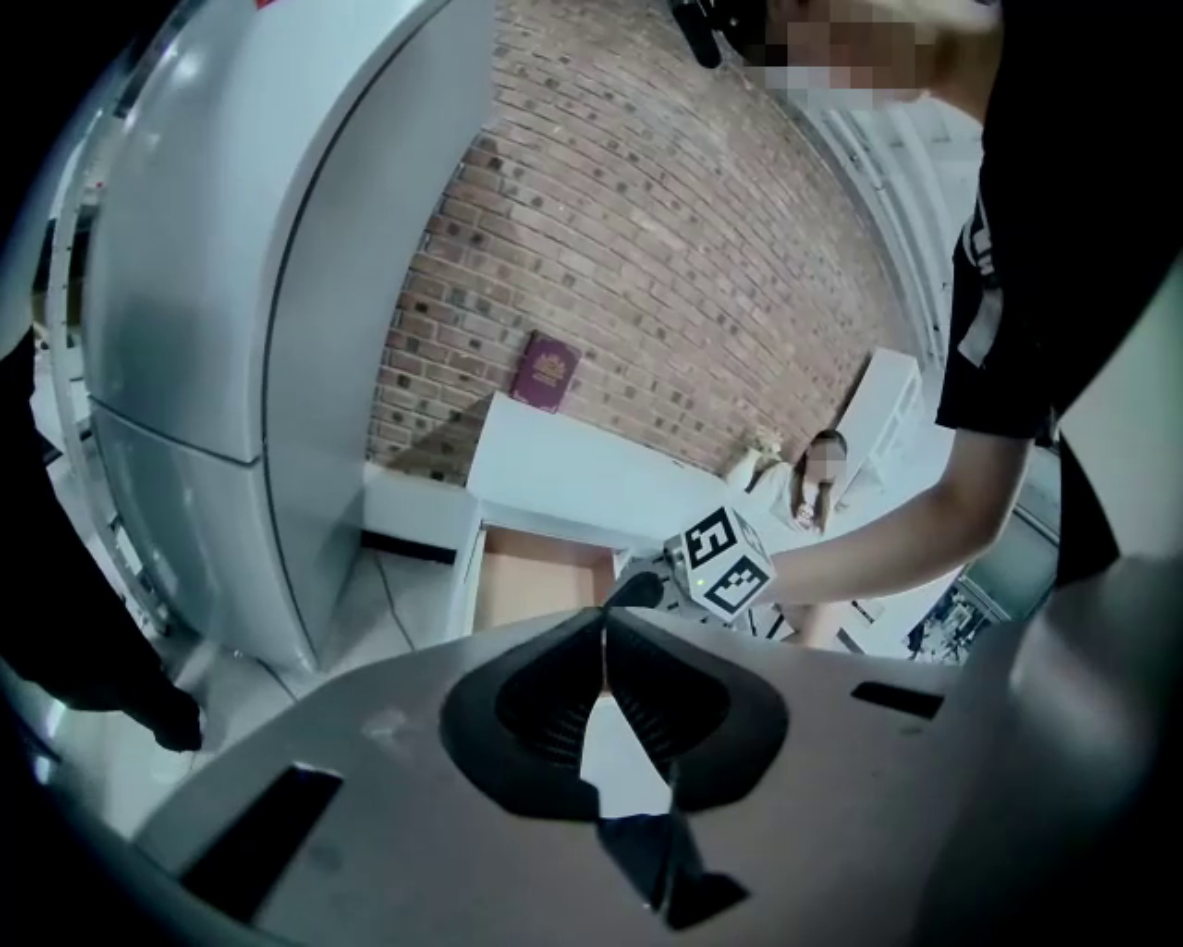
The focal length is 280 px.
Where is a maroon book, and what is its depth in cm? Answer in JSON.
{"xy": [548, 370], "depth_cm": 76.7}
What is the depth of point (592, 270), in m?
0.694
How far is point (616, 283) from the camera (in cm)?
72.9
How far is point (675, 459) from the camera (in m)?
1.102
